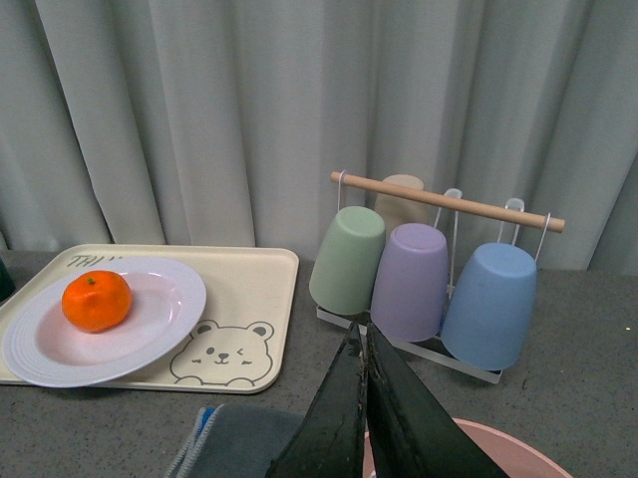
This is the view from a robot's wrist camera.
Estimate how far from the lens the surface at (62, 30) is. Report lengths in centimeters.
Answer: 44 centimeters
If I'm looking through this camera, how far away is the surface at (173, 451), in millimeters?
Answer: 363 millimeters
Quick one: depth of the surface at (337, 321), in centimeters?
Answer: 50 centimeters
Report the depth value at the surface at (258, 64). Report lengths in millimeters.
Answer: 490 millimeters
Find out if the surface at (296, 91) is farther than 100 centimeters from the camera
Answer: no
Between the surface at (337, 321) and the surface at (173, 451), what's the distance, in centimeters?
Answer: 23 centimeters
